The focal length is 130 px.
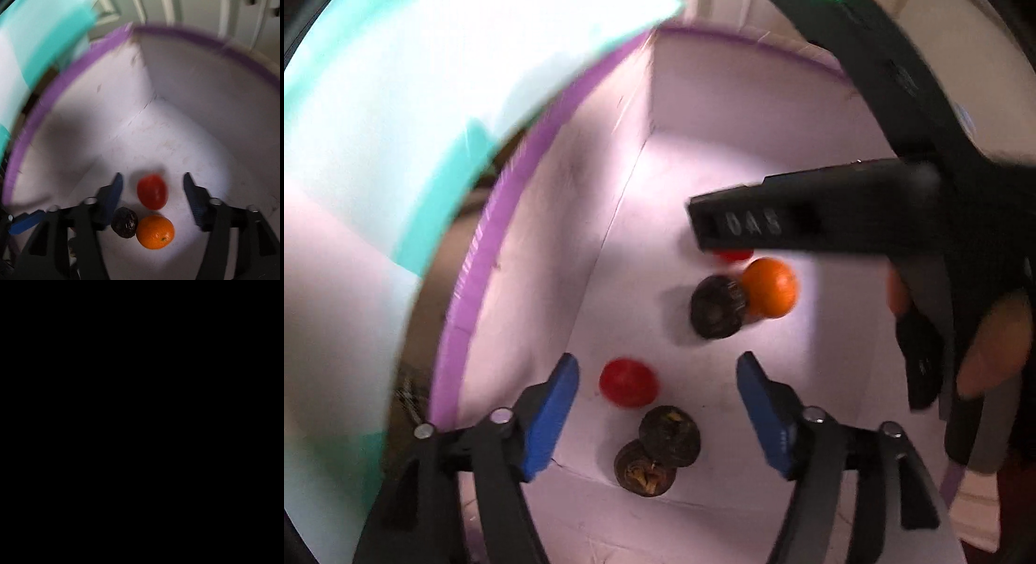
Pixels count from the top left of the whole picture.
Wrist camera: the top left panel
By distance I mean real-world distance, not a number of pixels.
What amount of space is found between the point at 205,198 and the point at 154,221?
5.6 centimetres

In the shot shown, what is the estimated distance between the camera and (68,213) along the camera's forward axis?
0.206ft

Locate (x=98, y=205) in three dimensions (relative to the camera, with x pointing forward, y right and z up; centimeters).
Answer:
(7.2, -2.7, -4.0)

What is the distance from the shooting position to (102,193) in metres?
0.085

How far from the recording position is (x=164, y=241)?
3.72 inches

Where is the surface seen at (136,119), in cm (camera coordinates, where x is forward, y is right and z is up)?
(18.0, -0.5, 2.8)

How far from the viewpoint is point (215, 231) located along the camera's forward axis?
0.045 meters

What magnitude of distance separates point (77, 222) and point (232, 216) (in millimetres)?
85

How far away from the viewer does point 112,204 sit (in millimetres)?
83

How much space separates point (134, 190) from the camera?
152 millimetres

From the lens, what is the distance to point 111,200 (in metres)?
0.083

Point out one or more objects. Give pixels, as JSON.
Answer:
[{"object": "dark fruit", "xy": [124, 223]}]

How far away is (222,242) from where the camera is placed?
0.037 meters

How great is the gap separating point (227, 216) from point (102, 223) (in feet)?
0.222

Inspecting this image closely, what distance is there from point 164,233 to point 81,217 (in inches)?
3.07
